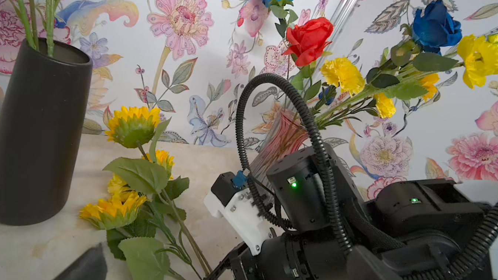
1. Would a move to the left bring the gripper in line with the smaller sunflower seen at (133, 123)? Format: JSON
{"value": true}
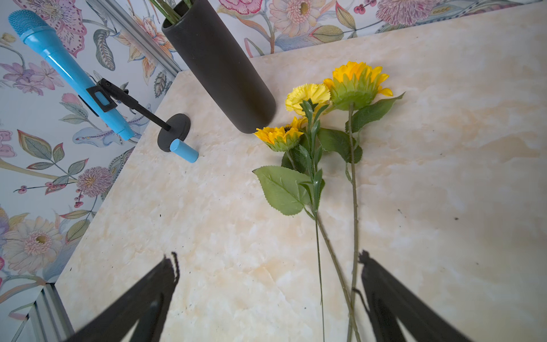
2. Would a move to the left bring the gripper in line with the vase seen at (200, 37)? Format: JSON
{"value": true}
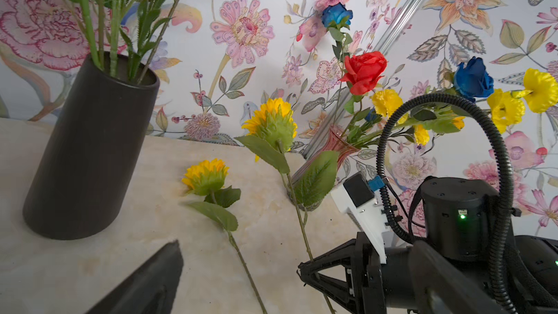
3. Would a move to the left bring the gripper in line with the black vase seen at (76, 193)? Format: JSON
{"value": true}
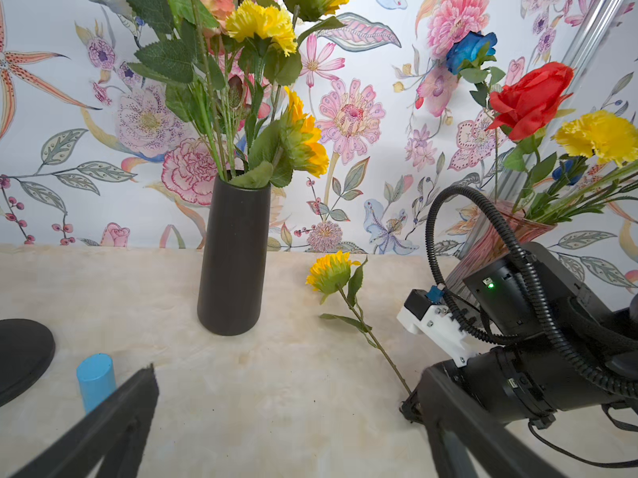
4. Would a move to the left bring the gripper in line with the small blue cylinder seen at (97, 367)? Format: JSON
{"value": true}
